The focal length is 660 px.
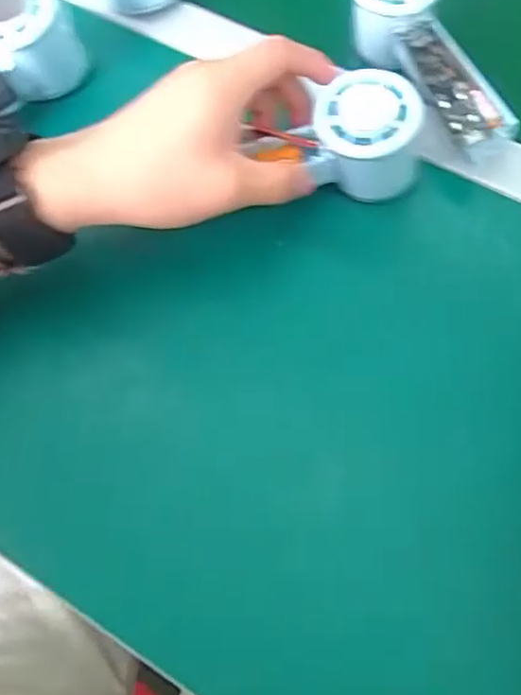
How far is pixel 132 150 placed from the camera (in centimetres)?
32.0

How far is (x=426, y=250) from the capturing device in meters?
0.378

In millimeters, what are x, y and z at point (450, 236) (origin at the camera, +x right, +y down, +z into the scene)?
(115, -67, 375)

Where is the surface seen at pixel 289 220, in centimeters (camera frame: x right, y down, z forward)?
(2.0, -7.8, 38.8)

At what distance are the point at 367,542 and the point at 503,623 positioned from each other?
0.076m

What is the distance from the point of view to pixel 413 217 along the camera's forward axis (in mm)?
379

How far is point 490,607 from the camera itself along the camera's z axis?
33.1 cm

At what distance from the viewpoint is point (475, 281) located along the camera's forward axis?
0.369 meters

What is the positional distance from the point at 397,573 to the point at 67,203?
24.4cm

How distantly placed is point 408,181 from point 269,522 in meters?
0.206

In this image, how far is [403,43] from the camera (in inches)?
14.88

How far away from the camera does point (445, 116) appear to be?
14.31 inches

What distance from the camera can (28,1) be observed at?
39.7 cm

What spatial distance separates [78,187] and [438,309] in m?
0.205

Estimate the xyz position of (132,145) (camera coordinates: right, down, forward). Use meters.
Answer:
(-0.060, -0.100, 0.320)

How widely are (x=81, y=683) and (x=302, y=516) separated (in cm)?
24.0

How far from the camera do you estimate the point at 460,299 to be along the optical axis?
37.1 centimetres
